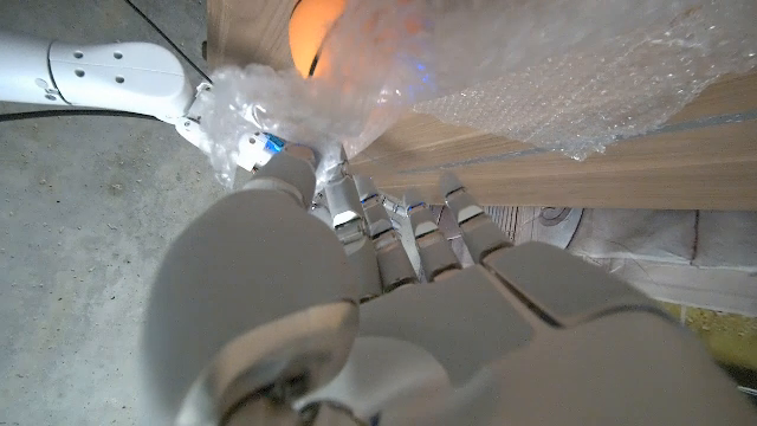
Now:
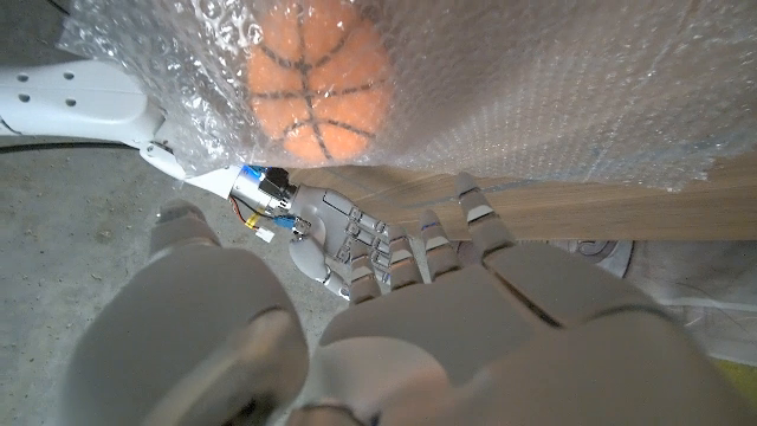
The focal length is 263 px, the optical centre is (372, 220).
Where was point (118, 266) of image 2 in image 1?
[132, 218]
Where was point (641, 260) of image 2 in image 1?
[587, 224]
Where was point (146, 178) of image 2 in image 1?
[152, 133]
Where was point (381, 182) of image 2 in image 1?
[380, 149]
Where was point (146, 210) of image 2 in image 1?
[154, 165]
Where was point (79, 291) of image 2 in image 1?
[98, 239]
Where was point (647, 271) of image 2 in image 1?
[590, 232]
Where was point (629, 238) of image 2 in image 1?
[581, 206]
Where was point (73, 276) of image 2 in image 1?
[91, 225]
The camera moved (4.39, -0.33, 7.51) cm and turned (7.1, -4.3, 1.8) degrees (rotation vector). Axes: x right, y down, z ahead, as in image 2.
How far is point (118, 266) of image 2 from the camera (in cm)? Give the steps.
In image 1: (132, 218)
Lens distortion: small
Without the rotation = (132, 218) rotated by (-7.1, 4.3, -1.8) degrees = (165, 257)
Shift in x = 165 - 118 = 47 px
Pixels from centre = 165 - 372 = -207 px
Depth = (focal length * move right - pixels from centre * move ahead) / shift = (263 * 4.39 - (-207) * 7.51) / 47 = (1154.57 - (-1554.57)) / 47 = 2709.14 / 47 = 57.6 cm
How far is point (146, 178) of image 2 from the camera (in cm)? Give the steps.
In image 1: (152, 133)
Lens distortion: small, but non-square pixels can throw off triangulation
Estimated depth ≈ 61.8 cm
